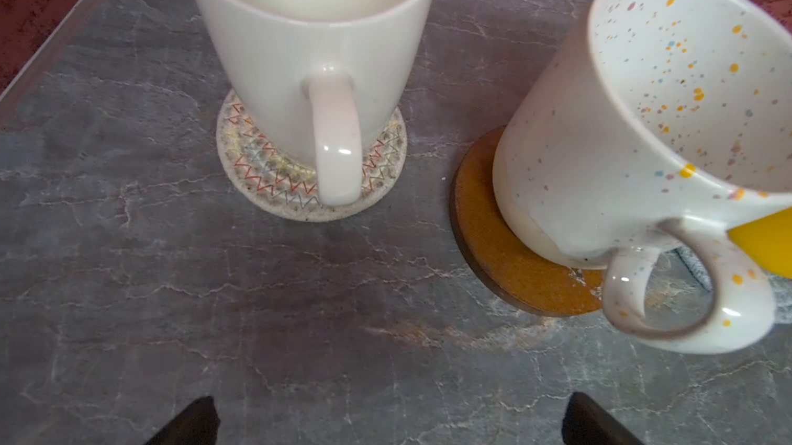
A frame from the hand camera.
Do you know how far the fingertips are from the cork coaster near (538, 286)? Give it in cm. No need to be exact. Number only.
12
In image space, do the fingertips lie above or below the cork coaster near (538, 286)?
below
